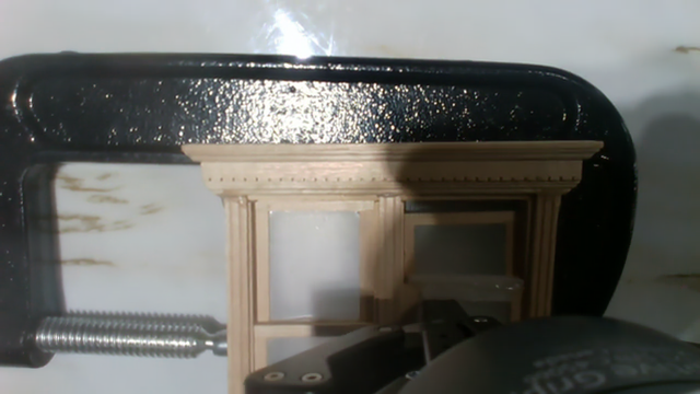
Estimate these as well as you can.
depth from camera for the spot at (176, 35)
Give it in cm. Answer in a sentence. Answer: The spot at (176, 35) has a depth from the camera of 21.5 centimeters.
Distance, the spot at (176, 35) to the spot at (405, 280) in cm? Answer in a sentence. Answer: The spot at (176, 35) and the spot at (405, 280) sit about 14.4 centimeters from each other.
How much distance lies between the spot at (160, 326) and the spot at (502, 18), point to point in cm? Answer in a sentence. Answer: As the crow flies, the spot at (160, 326) to the spot at (502, 18) is 20.4 centimeters.
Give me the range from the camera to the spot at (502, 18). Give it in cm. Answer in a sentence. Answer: Seen from the camera, the spot at (502, 18) lies at a depth of 21.5 centimeters.
